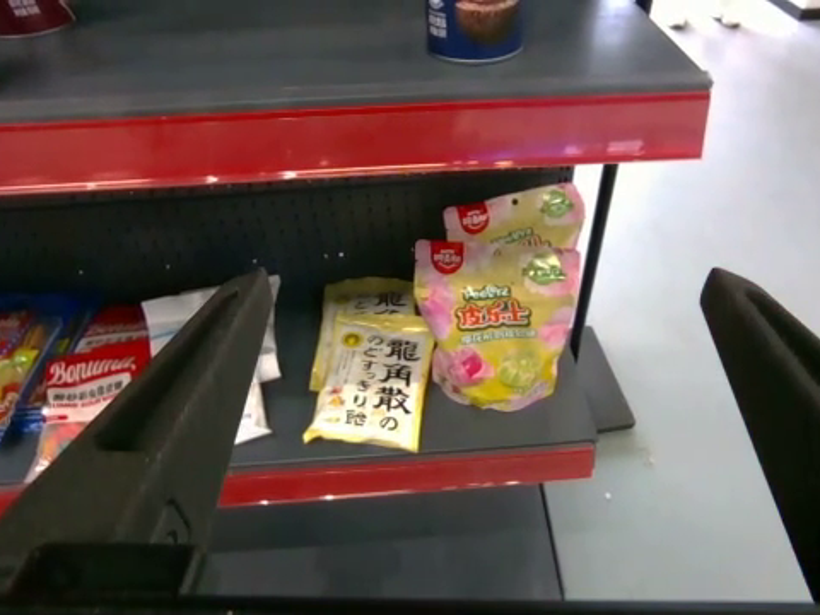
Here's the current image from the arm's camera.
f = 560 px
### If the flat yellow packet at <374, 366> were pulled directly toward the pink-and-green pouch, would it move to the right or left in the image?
right

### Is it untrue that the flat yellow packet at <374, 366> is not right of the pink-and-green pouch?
no

